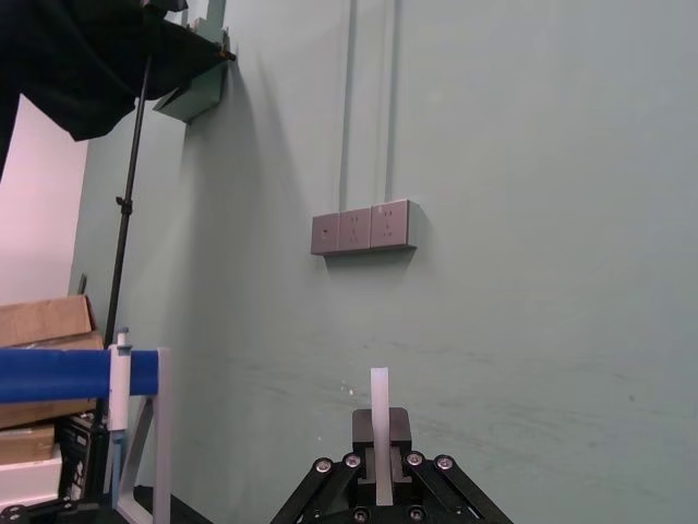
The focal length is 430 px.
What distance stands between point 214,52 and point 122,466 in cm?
112.8

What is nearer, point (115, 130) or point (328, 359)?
point (328, 359)

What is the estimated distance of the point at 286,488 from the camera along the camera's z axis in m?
0.98

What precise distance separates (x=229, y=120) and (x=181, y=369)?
812mm

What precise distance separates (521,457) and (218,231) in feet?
3.39

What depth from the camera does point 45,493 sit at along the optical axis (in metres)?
1.47

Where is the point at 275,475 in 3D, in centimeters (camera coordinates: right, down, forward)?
(-18.3, 48.6, 100.6)

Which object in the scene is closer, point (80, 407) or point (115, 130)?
point (80, 407)

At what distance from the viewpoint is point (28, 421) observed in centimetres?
155.9

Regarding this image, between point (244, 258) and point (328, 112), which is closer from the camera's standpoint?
point (328, 112)

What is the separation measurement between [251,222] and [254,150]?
21.6 cm

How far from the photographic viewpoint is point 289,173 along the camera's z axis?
1119 millimetres

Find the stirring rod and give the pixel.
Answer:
(378, 431)

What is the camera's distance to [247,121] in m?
1.29

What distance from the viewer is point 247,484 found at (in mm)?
1075

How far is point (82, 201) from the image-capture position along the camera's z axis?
237.0 cm

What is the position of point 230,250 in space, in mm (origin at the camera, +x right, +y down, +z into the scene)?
(-361, -54, 1263)

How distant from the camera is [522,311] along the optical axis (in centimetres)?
66.8
